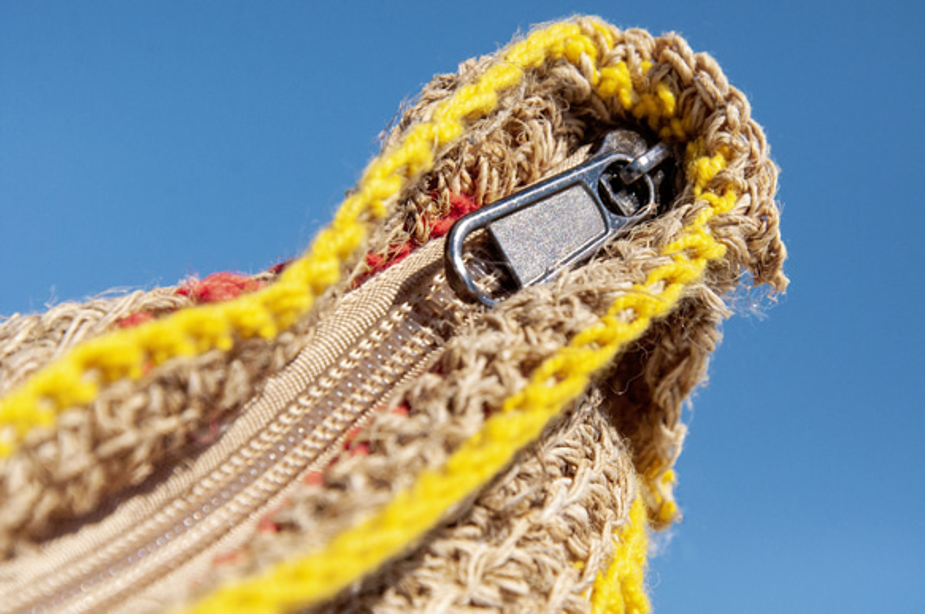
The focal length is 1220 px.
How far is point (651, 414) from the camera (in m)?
0.166
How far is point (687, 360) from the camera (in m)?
0.160
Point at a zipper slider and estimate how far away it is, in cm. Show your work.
Pixel: (560, 218)
Edges: (448, 281), (673, 154)
Span in the image = sqrt((673 - 448)^2 + (281 - 154)^2) = 258 px
True span ≈ 3.3 cm
Distance from the camera = focal length * true span / span in the image = 1220 * 3.3 / 258 = 15.6 cm
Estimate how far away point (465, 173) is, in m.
0.160
